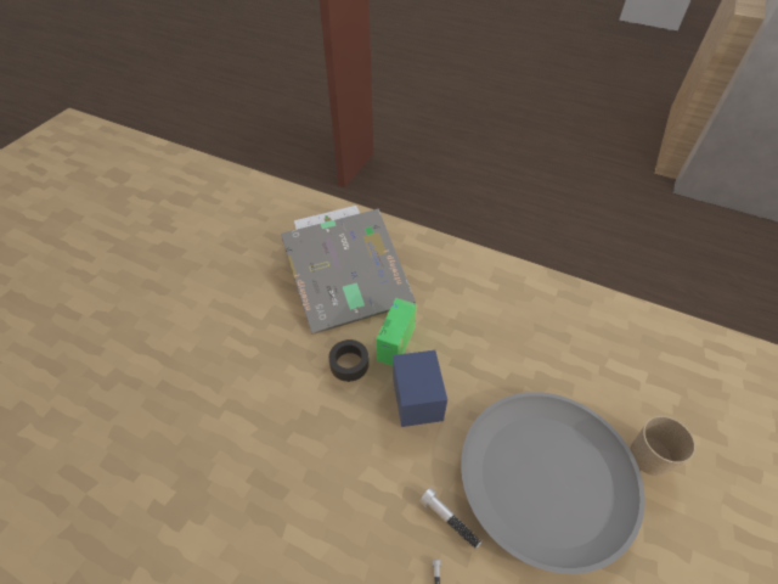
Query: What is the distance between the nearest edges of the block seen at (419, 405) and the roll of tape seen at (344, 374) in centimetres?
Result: 3.2
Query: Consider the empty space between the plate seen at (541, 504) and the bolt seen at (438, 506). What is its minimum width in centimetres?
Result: 1.0
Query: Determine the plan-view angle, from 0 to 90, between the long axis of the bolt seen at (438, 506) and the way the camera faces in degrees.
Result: 45
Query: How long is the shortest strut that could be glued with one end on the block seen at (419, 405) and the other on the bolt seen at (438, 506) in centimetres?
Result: 7.3
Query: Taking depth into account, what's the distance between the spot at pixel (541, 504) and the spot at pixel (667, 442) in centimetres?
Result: 15.8
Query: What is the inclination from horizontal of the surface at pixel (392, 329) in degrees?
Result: 0
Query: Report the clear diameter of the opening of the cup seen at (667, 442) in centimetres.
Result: 4.7
